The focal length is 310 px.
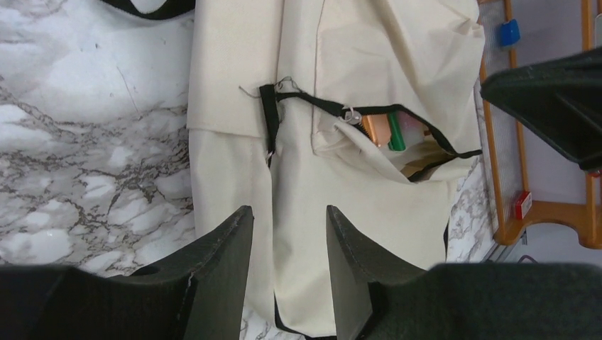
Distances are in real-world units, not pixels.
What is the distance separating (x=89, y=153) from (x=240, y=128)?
0.326 ft

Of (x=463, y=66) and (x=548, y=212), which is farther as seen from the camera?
(x=548, y=212)

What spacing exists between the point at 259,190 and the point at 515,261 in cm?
80.1

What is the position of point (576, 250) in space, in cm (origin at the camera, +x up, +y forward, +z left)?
(-18.2, 72.0, -64.4)

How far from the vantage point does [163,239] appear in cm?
23.2

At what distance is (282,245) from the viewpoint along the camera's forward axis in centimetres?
23.4

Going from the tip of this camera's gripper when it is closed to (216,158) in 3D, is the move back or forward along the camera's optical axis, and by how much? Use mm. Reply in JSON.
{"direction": "forward", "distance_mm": 56}

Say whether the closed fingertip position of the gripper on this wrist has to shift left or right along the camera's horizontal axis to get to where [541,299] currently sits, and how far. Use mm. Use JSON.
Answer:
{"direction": "right", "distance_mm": 32}

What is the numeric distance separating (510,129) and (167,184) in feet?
2.394

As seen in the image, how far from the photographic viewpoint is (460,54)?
30.8 cm

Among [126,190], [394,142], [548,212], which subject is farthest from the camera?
[548,212]

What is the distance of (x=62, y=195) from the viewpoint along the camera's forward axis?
192 mm

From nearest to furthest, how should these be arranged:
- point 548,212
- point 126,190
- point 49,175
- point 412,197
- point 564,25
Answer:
point 49,175 < point 126,190 < point 412,197 < point 564,25 < point 548,212

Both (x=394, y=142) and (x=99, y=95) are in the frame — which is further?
(x=394, y=142)

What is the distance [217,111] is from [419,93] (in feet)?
0.580

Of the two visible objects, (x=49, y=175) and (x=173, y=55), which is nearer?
(x=49, y=175)

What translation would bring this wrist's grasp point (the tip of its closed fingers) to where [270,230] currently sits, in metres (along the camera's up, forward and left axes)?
(-0.022, 0.073, 0.017)

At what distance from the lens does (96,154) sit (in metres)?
0.202

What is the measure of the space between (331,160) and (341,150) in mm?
12

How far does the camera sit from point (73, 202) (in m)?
0.195

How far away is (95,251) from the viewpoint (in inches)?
8.02

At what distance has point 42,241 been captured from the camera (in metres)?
0.186

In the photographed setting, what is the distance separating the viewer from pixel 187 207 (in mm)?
242

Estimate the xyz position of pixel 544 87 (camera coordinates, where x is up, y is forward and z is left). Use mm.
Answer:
(50, 175, -139)

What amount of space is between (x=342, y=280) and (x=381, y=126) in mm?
205

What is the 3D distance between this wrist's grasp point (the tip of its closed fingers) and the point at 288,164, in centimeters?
7.9

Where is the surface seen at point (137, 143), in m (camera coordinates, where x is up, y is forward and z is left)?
(0.022, 0.218, 0.119)
